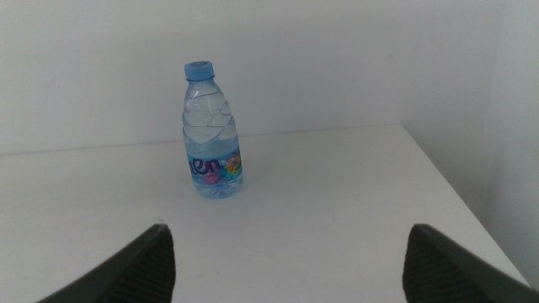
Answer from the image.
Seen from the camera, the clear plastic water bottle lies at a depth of 44 cm.
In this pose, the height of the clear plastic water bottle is 16 cm.
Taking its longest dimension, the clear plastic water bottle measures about 17 cm.
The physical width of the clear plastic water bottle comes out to 6 cm.
